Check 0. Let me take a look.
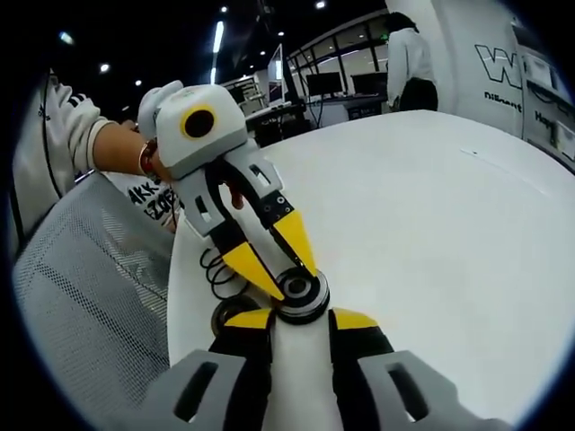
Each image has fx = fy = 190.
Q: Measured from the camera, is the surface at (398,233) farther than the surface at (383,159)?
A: no
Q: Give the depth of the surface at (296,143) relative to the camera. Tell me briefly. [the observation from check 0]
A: It's roughly 51.9 centimetres from the lens.
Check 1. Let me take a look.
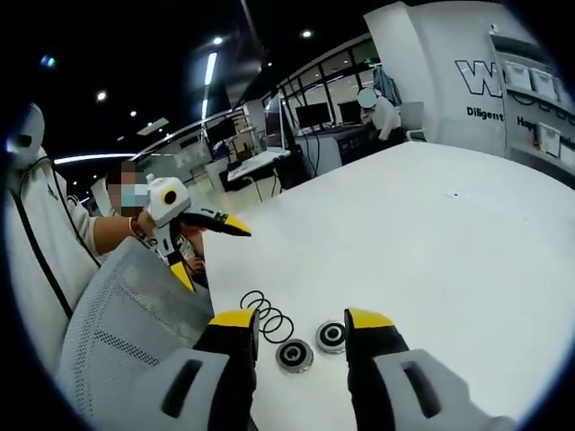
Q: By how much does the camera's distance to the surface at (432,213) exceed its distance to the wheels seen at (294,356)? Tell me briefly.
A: Estimated 16.4 centimetres.
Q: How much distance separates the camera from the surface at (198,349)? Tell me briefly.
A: I'd say 6.0 centimetres.
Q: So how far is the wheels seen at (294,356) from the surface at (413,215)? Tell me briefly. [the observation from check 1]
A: That's roughly 34.9 centimetres.
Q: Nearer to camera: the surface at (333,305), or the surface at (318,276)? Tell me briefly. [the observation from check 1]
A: Should be the surface at (333,305).
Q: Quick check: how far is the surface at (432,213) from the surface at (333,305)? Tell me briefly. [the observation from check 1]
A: About 29.5 centimetres.
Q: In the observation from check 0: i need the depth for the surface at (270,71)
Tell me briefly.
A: The depth is 67.6 centimetres.
